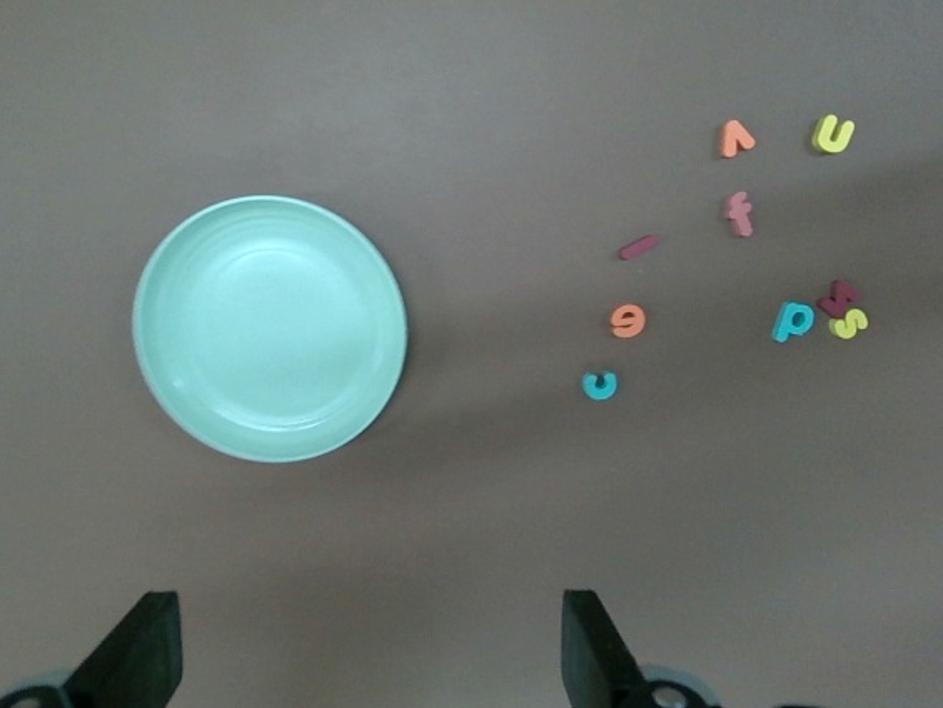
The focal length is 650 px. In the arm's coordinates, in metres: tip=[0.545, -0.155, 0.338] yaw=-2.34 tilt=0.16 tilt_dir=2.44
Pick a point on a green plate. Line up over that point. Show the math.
Green plate: at (272, 334)
Where the gripper would land: (394, 335)
Offset right in the picture ≈ -0.093 m
Offset up in the picture ≈ -0.001 m
Picture right, in the arm's axes = (cos(yaw), sin(yaw)) = (cos(-2.34), sin(-2.34)) = (-0.696, -0.718)
Picture up, in the arm's axes = (-sin(yaw), cos(yaw)) = (0.718, -0.696)
Move = offset right × picture right + offset up × picture up = -0.093 × (-0.696, -0.718) + (-0.001) × (0.718, -0.696) = (0.064, 0.067) m
Goal = tip + move = (0.545, -0.155) + (0.064, 0.067) = (0.609, -0.088) m
Length of the move = √(0.064² + 0.067²) = 0.093 m
Lined up before moving (within 0.02 m)? 0.093 ≥ 0.02, so no
